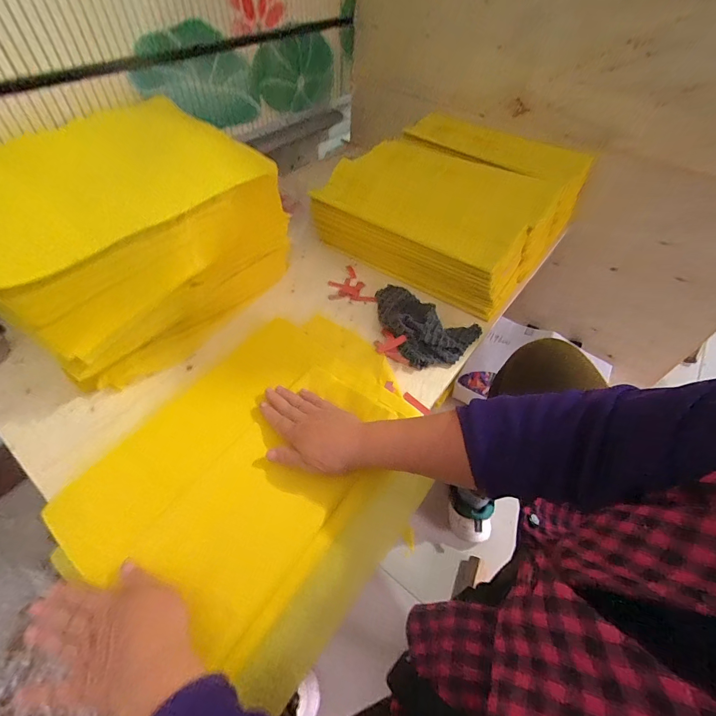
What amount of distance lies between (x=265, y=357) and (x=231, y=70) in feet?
1.956

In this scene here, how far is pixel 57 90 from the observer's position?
517 millimetres

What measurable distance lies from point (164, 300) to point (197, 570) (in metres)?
0.336

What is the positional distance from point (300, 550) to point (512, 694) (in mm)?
217

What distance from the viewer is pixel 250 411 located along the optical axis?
0.468 meters

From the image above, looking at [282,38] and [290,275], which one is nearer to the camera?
[290,275]

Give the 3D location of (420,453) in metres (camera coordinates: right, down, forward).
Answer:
(0.060, 0.093, 0.354)

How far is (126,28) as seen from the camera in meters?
0.546

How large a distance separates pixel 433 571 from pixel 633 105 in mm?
1041

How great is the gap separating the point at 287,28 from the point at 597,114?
2.202 ft

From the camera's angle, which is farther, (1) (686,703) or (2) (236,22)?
(2) (236,22)

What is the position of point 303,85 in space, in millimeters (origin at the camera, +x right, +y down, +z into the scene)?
(-130, -649, 867)

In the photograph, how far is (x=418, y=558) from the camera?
0.762 meters

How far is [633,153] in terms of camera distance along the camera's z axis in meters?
0.696

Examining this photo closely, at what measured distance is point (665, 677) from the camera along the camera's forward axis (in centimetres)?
15.2

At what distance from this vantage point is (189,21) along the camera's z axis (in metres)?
0.599

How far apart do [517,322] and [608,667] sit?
3.021ft

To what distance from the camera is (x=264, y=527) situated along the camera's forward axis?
1.279 ft

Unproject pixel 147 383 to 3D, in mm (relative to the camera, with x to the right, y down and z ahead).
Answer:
(-296, 36, 512)

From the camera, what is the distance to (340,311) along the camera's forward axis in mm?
618

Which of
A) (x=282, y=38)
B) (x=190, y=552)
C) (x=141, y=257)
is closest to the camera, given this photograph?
(x=190, y=552)

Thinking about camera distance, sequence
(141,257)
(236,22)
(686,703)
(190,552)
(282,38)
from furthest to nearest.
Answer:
(282,38)
(236,22)
(141,257)
(190,552)
(686,703)

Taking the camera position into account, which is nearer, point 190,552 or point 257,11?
point 190,552
